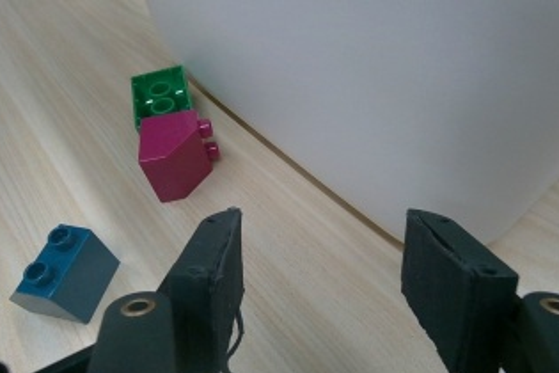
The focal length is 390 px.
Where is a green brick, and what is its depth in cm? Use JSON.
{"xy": [162, 96], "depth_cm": 22.0}
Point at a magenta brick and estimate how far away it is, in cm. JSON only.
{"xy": [176, 155], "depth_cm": 18.4}
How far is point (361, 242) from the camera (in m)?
0.180
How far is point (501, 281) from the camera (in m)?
0.069
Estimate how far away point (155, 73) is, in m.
0.229
